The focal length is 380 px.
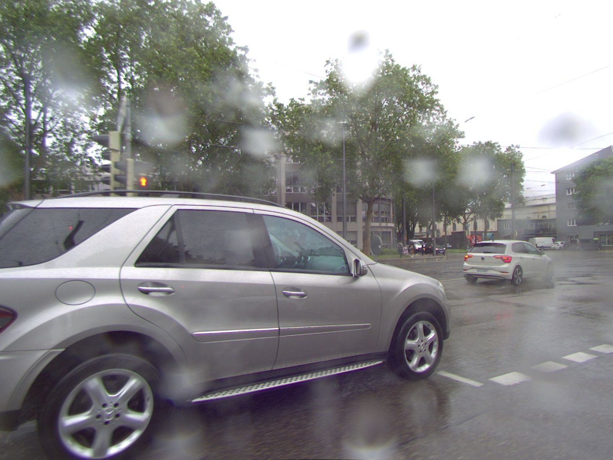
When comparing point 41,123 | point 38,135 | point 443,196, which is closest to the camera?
point 41,123

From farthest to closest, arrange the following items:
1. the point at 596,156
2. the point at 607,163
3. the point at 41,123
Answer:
the point at 596,156
the point at 607,163
the point at 41,123

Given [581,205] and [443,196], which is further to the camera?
[443,196]

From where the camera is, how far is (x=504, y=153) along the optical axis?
63.7 metres

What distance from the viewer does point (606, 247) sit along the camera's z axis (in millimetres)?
54505

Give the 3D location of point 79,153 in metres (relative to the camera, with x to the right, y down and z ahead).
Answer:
(-18.37, -5.93, 31.35)

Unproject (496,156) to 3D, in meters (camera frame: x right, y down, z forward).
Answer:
(30.85, -11.45, 60.25)

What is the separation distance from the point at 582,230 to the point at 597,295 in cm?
7100

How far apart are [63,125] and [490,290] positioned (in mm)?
37874

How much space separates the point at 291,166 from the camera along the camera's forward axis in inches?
2074

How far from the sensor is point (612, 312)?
23.8 feet

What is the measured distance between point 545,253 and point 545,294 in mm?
4938

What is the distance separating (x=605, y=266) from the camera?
59.2 ft

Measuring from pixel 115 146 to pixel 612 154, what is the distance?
65809 millimetres

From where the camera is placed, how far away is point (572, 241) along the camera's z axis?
60.6 m

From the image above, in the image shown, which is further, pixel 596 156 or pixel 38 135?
pixel 596 156

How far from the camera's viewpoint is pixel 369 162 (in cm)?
4567

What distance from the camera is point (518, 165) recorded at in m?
62.3

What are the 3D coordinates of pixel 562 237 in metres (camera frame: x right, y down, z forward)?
(49.19, 1.30, 70.52)

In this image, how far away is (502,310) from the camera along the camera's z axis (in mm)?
11382

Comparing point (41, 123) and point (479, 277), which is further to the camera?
point (41, 123)

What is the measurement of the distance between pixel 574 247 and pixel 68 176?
228 feet

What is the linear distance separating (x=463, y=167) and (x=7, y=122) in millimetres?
60369
